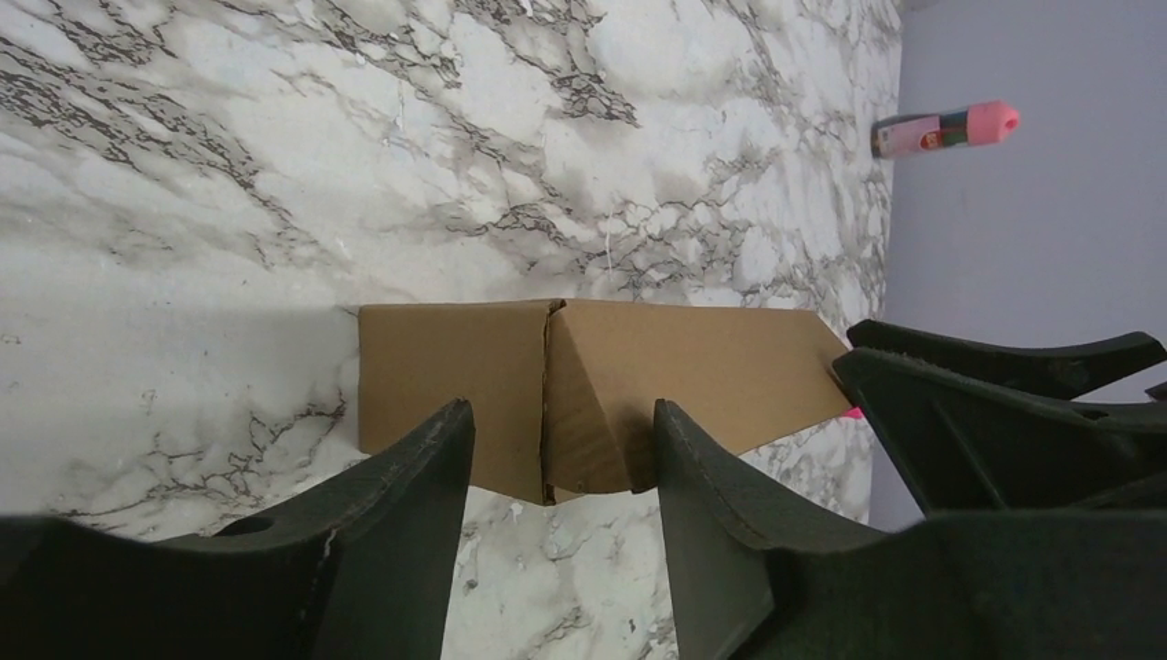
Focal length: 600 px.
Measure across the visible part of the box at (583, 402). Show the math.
True span ≈ 18.8 cm
Endpoints: (359, 402), (847, 402)
Span in the image = 847 − 359 = 488 px
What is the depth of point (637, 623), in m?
0.35
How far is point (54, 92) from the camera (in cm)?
14.2
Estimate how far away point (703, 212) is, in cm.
38.5
